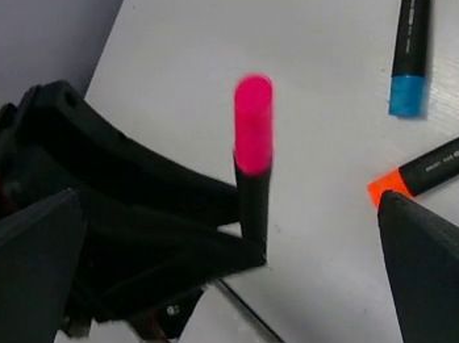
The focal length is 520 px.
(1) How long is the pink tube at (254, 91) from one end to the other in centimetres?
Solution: 4.0
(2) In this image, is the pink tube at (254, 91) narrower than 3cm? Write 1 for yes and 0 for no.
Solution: 1
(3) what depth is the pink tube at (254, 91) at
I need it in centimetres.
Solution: 20.0
